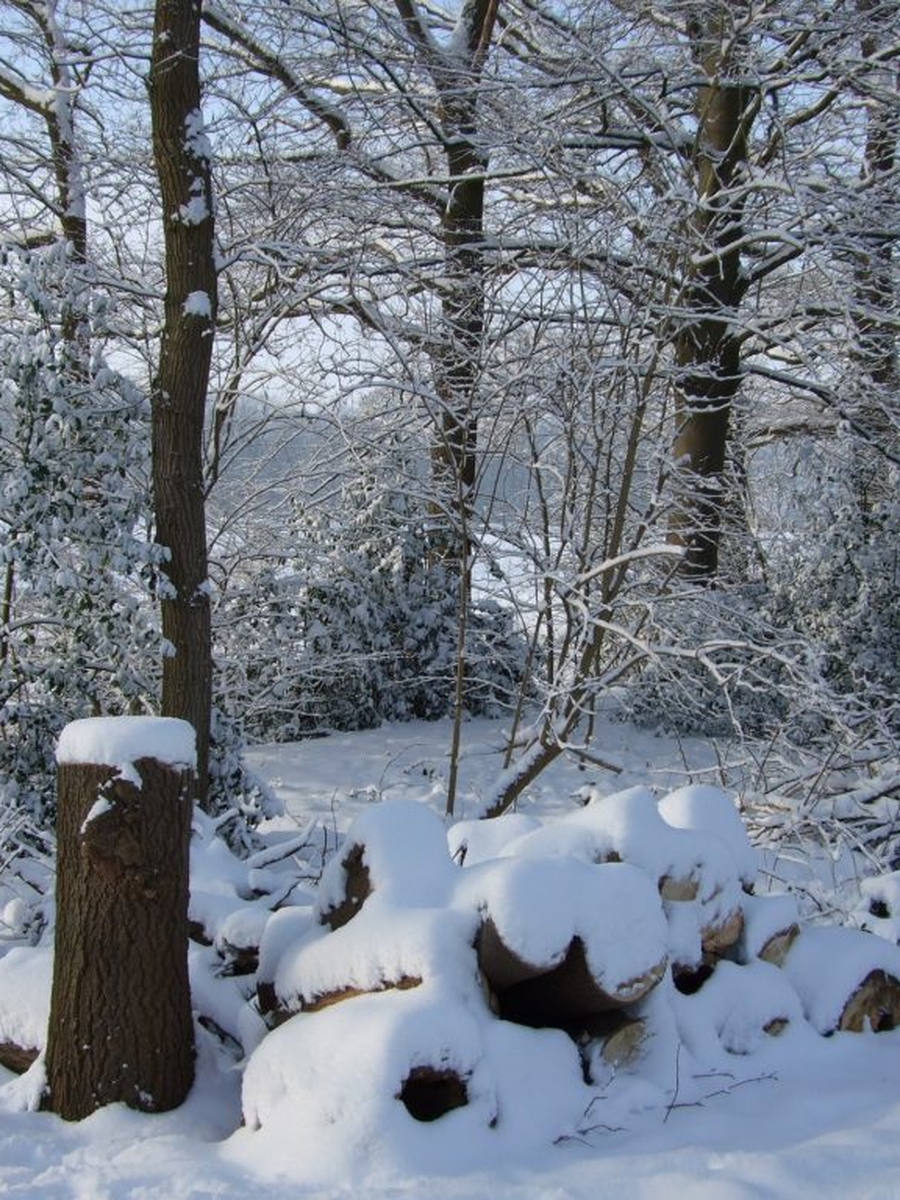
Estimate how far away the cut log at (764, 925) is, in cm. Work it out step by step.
Edges: (773, 894), (773, 964)
Physical size ≈ 25.9 cm
Size in pixels = 964 - 894 = 70 px
Focal length ≈ 1070 px
Distance = focal length * physical size / size in pixels = 1070 * 25.9 / 70 = 395.9 cm
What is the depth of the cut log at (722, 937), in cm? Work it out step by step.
Edges: (732, 910), (732, 958)
Physical size ≈ 17.3 cm
Size in pixels = 958 - 910 = 48 px
Distance = focal length * physical size / size in pixels = 1070 * 17.3 / 48 = 385.6 cm
